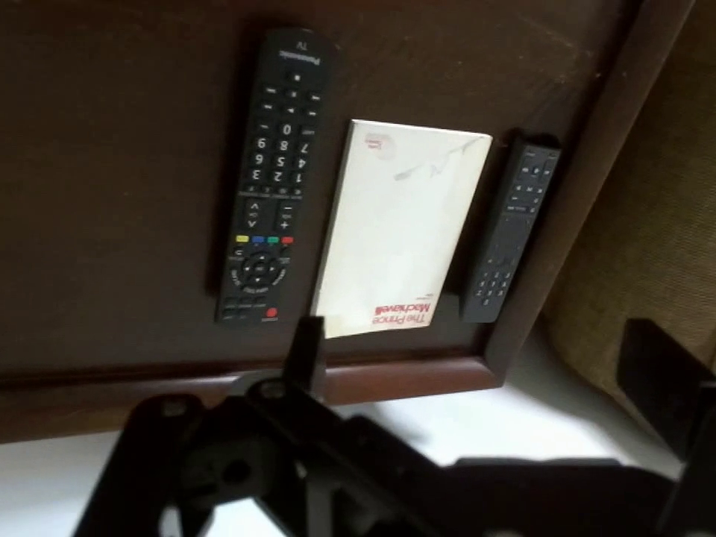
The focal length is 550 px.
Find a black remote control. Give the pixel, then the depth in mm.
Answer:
(274, 179), 357 mm

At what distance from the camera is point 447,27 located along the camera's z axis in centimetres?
37.8

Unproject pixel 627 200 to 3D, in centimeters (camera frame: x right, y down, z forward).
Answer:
(31.7, -8.0, 63.9)

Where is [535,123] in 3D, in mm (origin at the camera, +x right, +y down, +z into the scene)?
(147, -120, 451)

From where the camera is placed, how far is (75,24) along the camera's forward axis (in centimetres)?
29.8

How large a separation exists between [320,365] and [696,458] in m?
0.082

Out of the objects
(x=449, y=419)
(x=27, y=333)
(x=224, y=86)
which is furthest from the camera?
(x=449, y=419)

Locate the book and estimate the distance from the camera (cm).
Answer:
(403, 227), 44.3 cm

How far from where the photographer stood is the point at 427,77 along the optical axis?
393 mm

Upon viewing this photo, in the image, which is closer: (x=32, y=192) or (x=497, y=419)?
(x=32, y=192)

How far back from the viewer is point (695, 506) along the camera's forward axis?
74mm

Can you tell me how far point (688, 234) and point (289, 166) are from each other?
477 millimetres

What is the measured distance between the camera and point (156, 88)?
330 mm

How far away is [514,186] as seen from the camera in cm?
45.4

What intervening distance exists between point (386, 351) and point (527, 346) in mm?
315

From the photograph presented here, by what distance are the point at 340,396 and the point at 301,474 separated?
1.312 ft

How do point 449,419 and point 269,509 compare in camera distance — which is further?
point 449,419

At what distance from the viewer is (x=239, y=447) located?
112mm

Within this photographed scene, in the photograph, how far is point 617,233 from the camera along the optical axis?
652 millimetres
